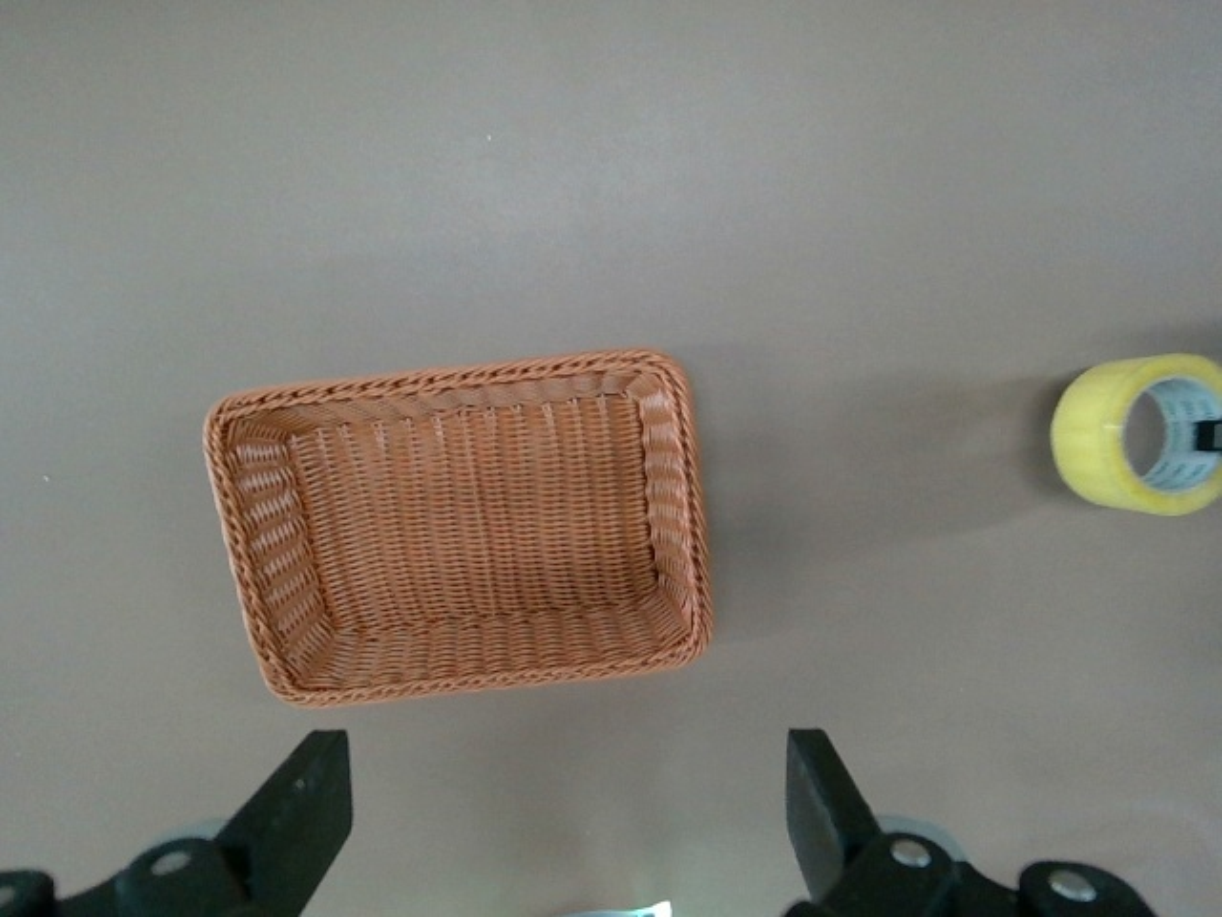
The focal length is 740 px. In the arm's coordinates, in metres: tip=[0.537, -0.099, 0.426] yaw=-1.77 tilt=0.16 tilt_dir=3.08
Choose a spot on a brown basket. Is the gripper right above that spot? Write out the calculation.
Brown basket: at (478, 526)
Spot straight below the gripper: (591, 415)
Offset right in the picture ≈ -0.093 m
Offset up in the picture ≈ -0.087 m
Picture right, in the arm's axes = (cos(yaw), sin(yaw)) = (cos(-1.77), sin(-1.77)) = (-0.198, -0.980)
Picture up, in the arm's axes = (-sin(yaw), cos(yaw)) = (0.980, -0.198)
Move = offset right · picture right + offset up · picture up = -0.093 · (-0.198, -0.980) + (-0.087) · (0.980, -0.198) = (-0.067, 0.108) m
Target = tip + move = (0.537, -0.099) + (-0.067, 0.108) = (0.470, 0.009) m
Length of the move = √((-0.067)² + 0.108²) = 0.127 m
Lined up (within 0.02 m)? 0.127 ≥ 0.02, so no
